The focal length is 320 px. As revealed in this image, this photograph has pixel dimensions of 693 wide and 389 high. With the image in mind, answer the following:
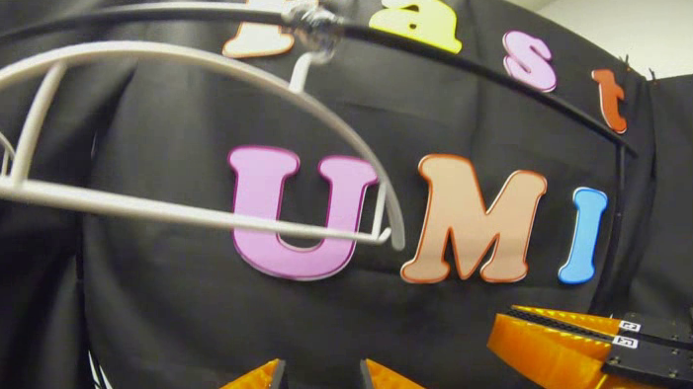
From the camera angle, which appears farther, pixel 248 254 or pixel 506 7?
pixel 506 7

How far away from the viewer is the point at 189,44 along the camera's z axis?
604 millimetres

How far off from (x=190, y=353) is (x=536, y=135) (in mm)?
968

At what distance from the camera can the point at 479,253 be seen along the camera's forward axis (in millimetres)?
616

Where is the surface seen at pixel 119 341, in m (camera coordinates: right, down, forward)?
(-0.519, 0.369, 0.508)

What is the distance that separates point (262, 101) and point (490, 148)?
493 mm

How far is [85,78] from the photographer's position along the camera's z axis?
43.2 cm

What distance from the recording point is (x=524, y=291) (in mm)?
637

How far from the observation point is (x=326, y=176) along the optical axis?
1.999 feet

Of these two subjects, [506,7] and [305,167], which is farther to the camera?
[506,7]

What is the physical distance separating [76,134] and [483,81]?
0.89 meters

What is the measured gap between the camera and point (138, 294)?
1.749 feet

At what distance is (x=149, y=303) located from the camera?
0.54 metres

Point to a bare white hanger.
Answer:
[160, 207]

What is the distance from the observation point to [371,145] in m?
0.61

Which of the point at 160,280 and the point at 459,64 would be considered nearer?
the point at 459,64

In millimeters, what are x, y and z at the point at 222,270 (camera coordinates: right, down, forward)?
(-242, 166, 569)

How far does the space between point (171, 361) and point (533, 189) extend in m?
0.92

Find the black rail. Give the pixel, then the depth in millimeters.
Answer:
[486, 72], 252 millimeters
